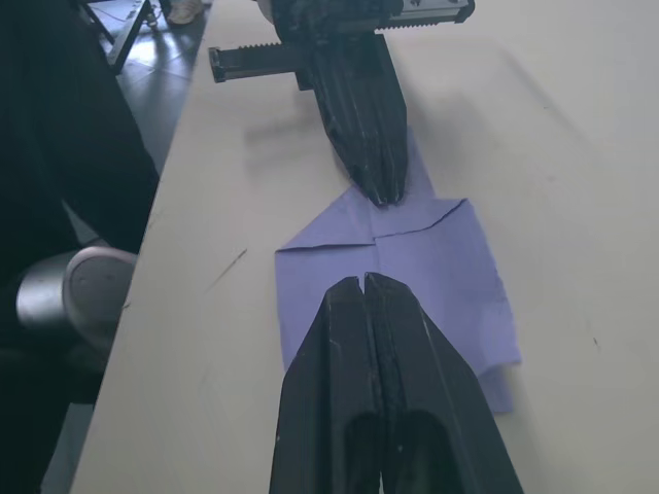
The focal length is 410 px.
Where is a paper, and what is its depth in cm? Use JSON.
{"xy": [426, 242], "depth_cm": 15.9}
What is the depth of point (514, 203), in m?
0.167
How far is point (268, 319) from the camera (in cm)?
14.7
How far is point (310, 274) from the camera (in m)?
0.156
